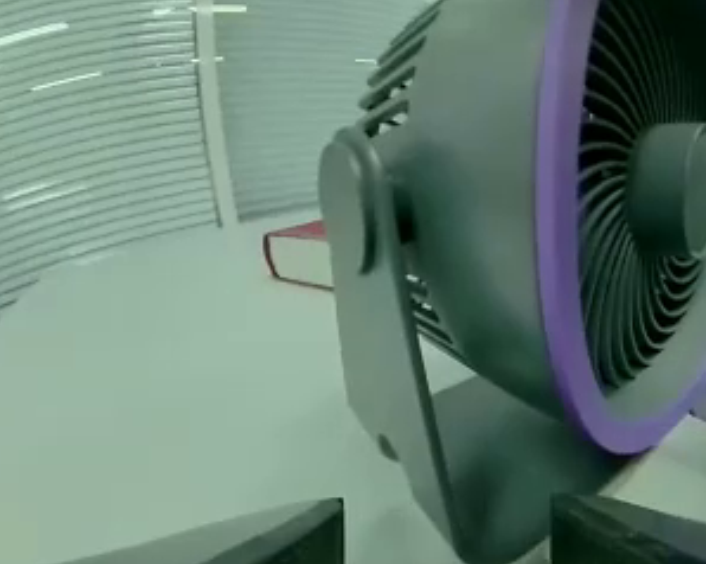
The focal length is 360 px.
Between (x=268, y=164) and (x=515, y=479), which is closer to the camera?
(x=515, y=479)

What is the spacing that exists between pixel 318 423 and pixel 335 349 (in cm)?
7.2

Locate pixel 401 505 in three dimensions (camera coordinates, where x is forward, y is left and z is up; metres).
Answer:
(0.119, -0.015, -0.084)

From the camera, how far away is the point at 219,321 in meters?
0.310

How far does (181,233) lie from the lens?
2.491 feet

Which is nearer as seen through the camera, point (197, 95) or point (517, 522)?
point (517, 522)

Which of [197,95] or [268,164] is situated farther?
[268,164]

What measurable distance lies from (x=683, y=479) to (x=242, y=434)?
204 millimetres

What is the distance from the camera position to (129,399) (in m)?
0.215

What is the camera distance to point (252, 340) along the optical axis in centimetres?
27.0

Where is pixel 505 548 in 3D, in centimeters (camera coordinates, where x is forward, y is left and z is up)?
(9.2, -4.7, -8.8)

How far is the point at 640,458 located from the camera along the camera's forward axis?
4.27 inches

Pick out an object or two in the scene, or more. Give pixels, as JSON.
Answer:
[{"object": "fan", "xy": [617, 202]}]

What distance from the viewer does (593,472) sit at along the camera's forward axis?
0.360 ft

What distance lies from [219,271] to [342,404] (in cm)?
32.5

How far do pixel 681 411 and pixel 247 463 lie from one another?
18.0 centimetres

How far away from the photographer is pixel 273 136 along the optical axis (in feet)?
2.591

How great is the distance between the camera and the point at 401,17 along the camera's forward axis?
2.705 ft
